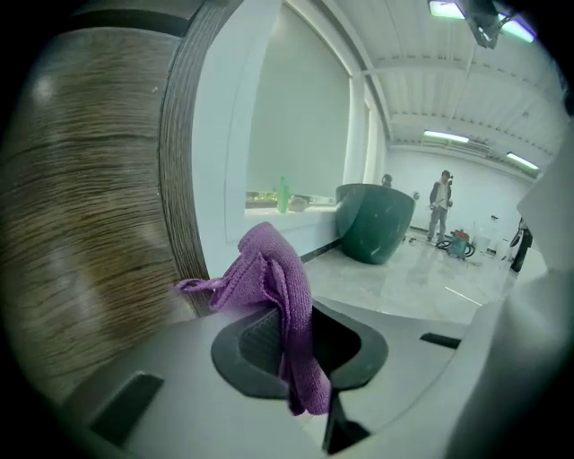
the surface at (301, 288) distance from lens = 0.078 metres
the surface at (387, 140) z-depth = 3.110 metres
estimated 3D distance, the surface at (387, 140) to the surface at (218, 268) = 4.971 metres
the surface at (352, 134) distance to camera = 1.613 metres
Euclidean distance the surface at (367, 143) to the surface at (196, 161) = 2.966 metres
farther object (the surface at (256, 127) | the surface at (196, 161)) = the surface at (256, 127)
